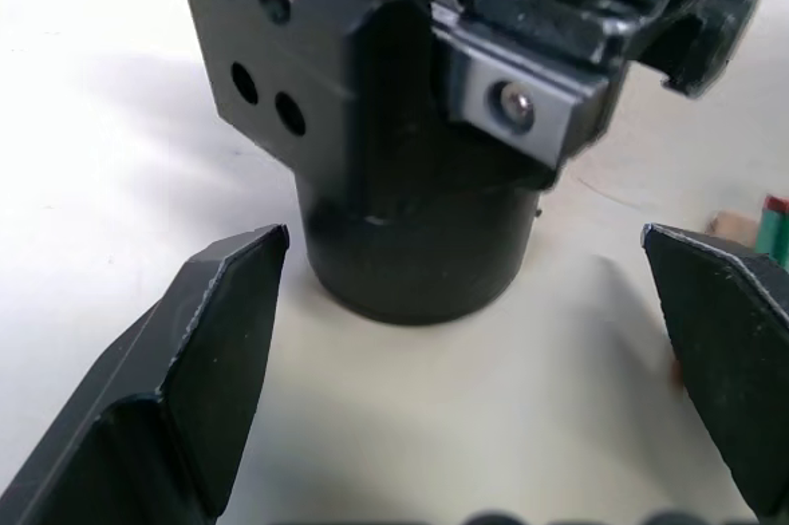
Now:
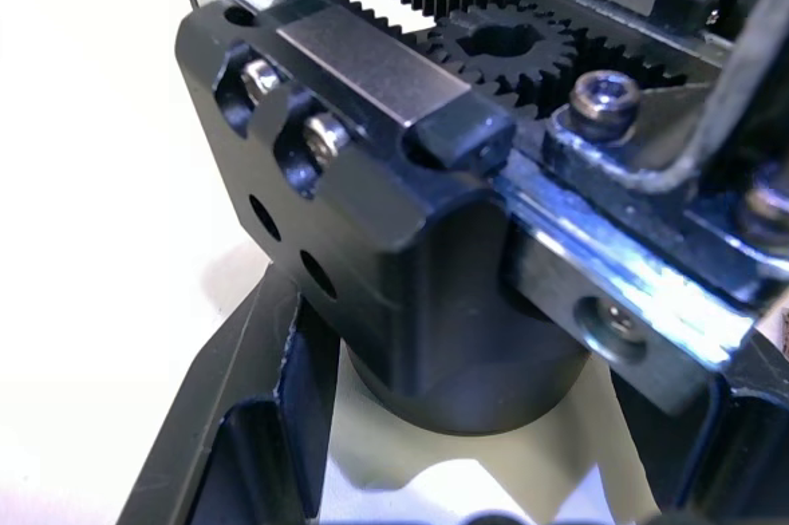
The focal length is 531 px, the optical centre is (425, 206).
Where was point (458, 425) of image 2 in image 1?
[423, 301]
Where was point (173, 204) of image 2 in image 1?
[173, 155]
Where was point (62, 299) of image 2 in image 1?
[80, 230]
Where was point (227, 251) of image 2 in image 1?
[222, 189]
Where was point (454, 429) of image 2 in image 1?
[420, 307]
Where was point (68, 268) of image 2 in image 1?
[84, 207]
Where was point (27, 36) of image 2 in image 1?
[32, 27]
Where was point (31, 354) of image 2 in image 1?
[56, 272]
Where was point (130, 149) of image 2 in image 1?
[132, 114]
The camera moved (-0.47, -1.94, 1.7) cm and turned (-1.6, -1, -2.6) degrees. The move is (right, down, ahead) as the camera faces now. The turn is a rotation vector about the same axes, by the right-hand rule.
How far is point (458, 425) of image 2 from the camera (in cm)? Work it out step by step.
Same point in image 1: (423, 301)
Lens distortion: small
Without the rotation = (423, 301) rotated by (1.6, 1, 2.6) degrees = (428, 286)
Parallax in y = 286 − 425 = -139 px
Pixels from centre = 286 − 206 = 80 px
Depth = (focal length × move down − pixels from centre × move ahead) ÷ parallax = (531 × (-1.94) − 80 × 1.7) ÷ (-139) = (-1030.14 − 136) ÷ (-139) = -1166.14 ÷ (-139) = 8.4 cm
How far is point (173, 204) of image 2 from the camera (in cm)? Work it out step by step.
Same point in image 1: (173, 155)
Lens distortion: small
Without the rotation = (173, 155) rotated by (1.6, 1, 2.6) degrees = (186, 129)
Parallax in y = 129 − 204 = -75 px
Pixels from centre = 129 − 206 = -77 px
Depth = (focal length × move down − pixels from centre × move ahead) ÷ parallax = (531 × (-1.94) − (-77) × 1.7) ÷ (-75) = (-1030.14 − (-130.9)) ÷ (-75) = -899.24 ÷ (-75) = 12.0 cm
